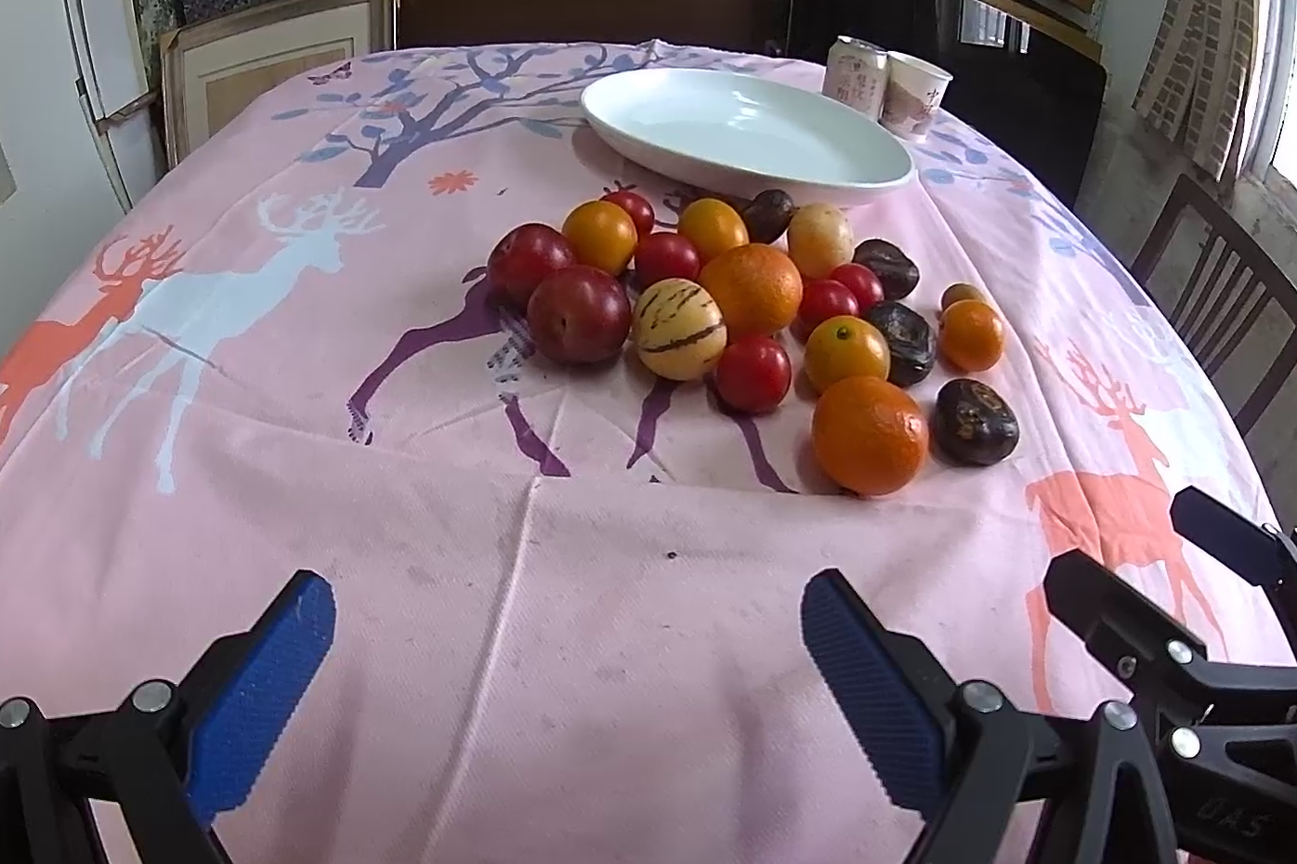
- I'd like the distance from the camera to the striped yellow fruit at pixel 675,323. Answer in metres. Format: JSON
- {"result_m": 0.21}
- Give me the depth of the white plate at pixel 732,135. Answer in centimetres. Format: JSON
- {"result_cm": 41}
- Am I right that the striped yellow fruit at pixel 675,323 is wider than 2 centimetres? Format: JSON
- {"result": true}
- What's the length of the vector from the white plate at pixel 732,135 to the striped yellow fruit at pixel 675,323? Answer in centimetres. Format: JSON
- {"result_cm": 30}
